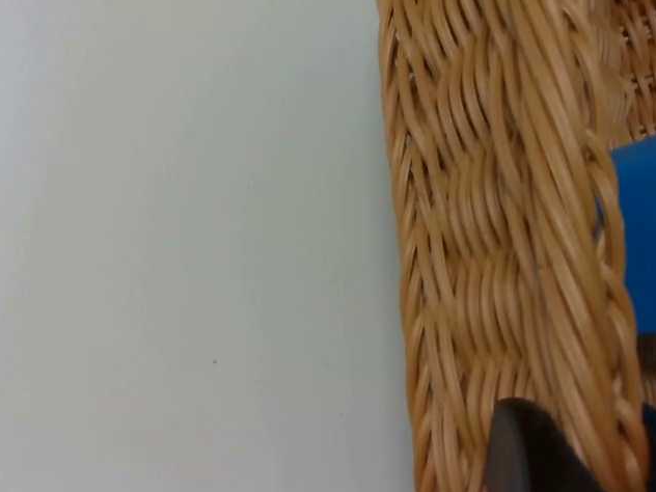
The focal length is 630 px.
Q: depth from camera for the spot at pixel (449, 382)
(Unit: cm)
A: That's 14.7 centimetres.
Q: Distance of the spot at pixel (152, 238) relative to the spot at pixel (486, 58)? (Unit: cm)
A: Somewhere around 12.9 centimetres.
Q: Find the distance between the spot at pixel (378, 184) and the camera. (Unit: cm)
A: That's 27.5 centimetres.
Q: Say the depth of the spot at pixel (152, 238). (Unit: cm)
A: 22.3 centimetres from the camera.
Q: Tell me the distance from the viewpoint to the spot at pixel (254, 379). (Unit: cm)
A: Close to 22.8 centimetres.
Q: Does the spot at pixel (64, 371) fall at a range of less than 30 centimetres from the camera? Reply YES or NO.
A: YES
